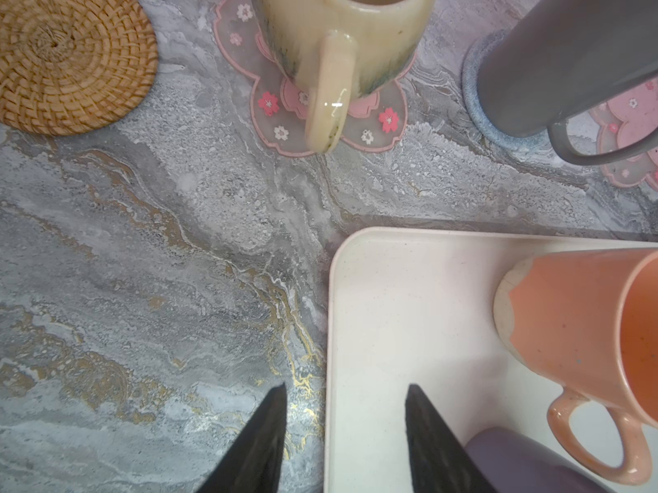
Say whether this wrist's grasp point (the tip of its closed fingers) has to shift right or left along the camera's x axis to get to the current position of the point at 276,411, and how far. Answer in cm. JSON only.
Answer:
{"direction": "left", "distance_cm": 2.1}

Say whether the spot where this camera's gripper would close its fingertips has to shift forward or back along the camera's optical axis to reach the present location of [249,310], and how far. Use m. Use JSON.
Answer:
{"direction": "forward", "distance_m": 0.101}

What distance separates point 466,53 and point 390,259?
0.18 m

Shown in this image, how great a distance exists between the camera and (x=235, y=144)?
199 millimetres

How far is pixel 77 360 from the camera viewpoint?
0.587ft

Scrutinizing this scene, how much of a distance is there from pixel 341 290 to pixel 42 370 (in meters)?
0.18

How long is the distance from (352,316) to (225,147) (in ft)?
0.47

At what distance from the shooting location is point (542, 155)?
0.795 feet

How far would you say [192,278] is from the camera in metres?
0.19

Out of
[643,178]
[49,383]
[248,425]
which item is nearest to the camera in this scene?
[248,425]

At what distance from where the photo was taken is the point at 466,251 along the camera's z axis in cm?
22.1

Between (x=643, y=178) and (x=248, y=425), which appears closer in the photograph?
(x=248, y=425)

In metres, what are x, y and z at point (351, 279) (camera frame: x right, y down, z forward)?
(0.018, 0.023, 0.205)

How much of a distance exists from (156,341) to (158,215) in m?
0.08

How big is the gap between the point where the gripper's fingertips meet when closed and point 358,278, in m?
0.12

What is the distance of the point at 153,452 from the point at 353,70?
0.24 m

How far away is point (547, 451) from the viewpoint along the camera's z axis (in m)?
0.18

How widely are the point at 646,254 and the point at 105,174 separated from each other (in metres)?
0.32

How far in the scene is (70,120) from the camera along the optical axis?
178mm

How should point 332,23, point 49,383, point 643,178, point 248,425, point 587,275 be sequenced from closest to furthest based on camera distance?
point 248,425
point 332,23
point 587,275
point 49,383
point 643,178

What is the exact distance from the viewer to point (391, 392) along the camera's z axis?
0.676ft

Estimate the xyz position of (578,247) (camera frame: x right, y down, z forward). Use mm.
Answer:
(226, 1, 235)

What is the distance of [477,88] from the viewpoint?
228 mm

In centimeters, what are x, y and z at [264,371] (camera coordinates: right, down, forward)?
(-4.4, 8.0, 19.5)

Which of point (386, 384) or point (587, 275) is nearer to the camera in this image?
point (587, 275)

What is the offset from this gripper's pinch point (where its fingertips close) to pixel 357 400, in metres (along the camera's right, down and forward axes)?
(0.016, 0.055, 0.107)
